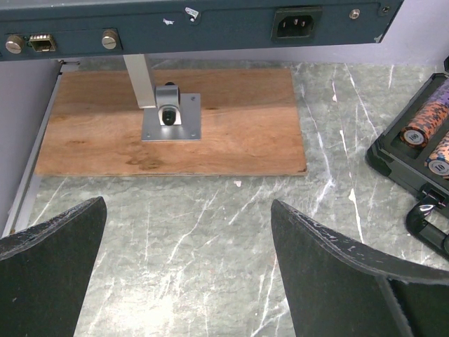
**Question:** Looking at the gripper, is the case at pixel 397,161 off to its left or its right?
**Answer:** right

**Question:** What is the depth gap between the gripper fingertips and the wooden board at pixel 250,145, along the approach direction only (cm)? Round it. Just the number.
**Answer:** 27

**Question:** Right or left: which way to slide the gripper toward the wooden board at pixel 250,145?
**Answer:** right

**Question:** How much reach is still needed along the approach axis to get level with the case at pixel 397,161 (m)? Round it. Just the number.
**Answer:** 0.21

